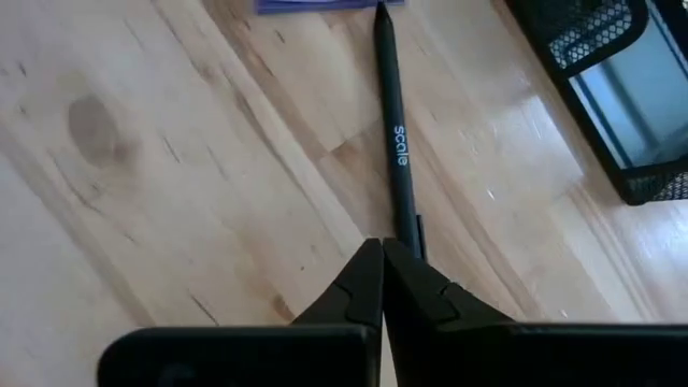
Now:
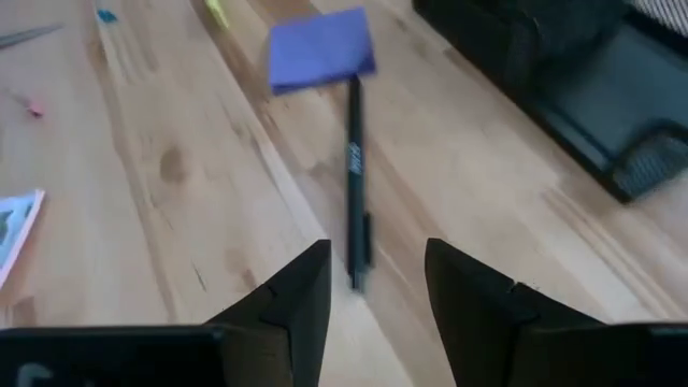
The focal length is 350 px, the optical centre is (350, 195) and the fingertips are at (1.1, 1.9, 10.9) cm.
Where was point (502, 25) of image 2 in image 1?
out of view
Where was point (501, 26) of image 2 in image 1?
out of view
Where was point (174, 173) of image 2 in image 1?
[107, 146]
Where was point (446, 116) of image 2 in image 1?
[488, 84]
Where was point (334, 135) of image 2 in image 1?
[358, 98]
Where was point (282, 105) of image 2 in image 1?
[273, 36]
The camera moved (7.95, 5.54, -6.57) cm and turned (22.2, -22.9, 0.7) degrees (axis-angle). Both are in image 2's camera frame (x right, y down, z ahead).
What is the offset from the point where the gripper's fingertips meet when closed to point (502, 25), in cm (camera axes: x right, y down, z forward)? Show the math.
Match in image 1: out of view, so can't triangulate
Depth by eye ≈ 20.0 cm
Right of the camera = (x − centre x) × depth / focal length = (502 − 350) × 20.0 / 350 = 8.7 cm
Down from the camera = (y − centre y) × depth / focal length = (25 − 195) × 20.0 / 350 = -9.7 cm
Offset = (right, down, depth) − fingertips = (8.7, -9.7, 20.0) − (1.1, 1.9, 10.9) = (7.6, -11.6, 9.1) cm
Between the fingers? no
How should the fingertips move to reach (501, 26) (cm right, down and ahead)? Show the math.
Match in image 1: out of view, so can't triangulate
Depth by eye ≈ 20.1 cm
Right of the camera ≈ 8.8 cm
Down from the camera ≈ -9.8 cm
Offset = (right, down, depth) − fingertips = (8.8, -9.8, 20.1) − (1.1, 1.9, 10.9) = (7.7, -11.7, 9.2) cm
Between the fingers? no
